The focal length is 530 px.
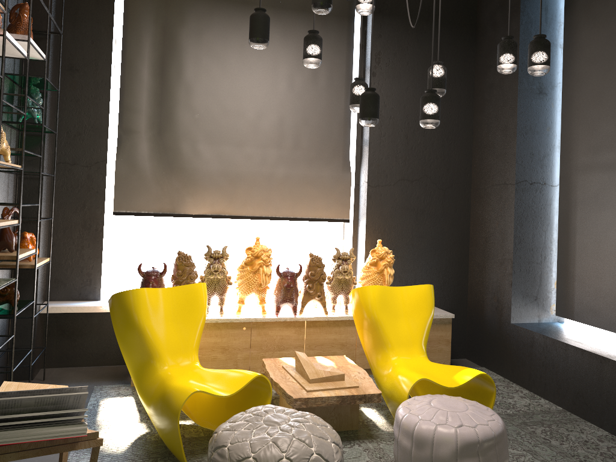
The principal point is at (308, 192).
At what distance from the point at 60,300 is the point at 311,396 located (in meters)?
2.50

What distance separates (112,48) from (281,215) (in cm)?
210

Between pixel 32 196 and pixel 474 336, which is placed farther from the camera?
pixel 474 336

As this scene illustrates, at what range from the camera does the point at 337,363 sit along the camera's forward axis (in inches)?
154

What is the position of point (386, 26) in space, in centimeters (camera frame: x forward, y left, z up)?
(508, -75, 158)

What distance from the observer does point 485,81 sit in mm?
5152

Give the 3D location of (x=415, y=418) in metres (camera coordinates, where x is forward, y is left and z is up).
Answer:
(2.80, -0.57, -1.19)

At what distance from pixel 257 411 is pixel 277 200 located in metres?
2.48

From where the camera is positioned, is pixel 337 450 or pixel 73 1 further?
pixel 73 1

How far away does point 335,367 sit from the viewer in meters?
3.80

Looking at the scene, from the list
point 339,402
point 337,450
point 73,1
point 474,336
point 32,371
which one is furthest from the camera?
point 474,336

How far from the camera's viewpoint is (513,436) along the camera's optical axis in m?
3.45

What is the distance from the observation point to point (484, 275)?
16.5 feet

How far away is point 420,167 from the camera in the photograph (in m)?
5.16

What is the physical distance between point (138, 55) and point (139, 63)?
0.07m

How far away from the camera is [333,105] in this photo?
5.16 m

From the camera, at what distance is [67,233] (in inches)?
178

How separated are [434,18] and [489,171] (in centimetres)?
216

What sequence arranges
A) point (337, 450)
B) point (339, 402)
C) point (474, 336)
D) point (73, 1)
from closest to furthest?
point (337, 450) → point (339, 402) → point (73, 1) → point (474, 336)

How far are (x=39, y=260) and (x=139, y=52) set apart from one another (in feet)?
6.45

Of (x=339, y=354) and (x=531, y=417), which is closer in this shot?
(x=531, y=417)

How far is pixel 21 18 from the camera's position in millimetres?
3375

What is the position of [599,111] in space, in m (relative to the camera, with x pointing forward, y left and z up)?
(4.32, -2.37, 0.66)
